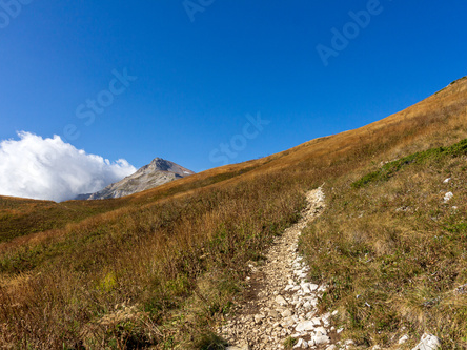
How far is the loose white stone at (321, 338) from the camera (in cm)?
379.3
